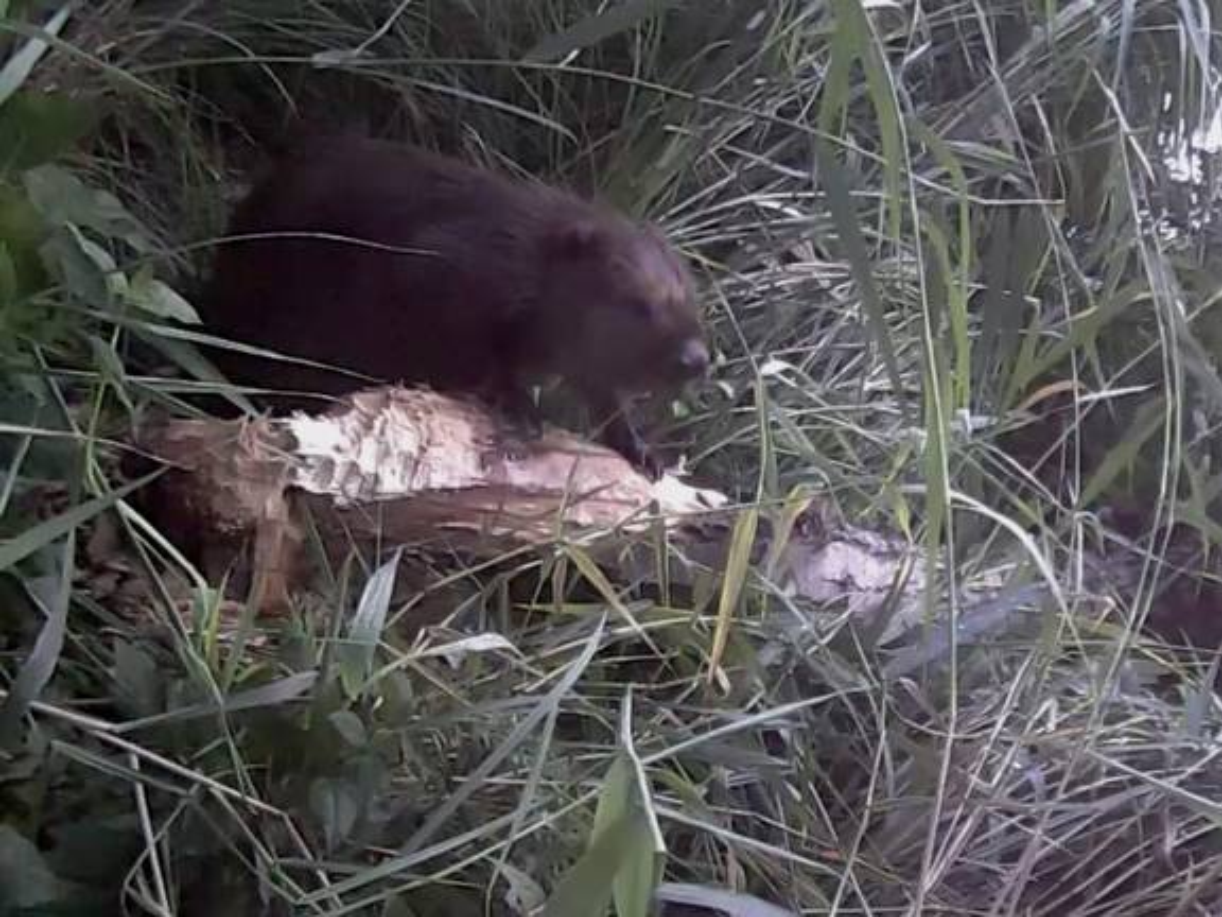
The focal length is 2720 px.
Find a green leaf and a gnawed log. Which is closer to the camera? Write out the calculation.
Green leaf: at (368, 627), depth ~ 284.9 cm
Gnawed log: at (527, 510), depth ~ 324.1 cm
Depths: 284.9 < 324.1
Closer to the camera: green leaf
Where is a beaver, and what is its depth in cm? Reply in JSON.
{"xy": [446, 287], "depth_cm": 366.0}
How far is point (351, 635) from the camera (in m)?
2.837
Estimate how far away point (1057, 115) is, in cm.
350.5
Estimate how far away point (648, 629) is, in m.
3.062
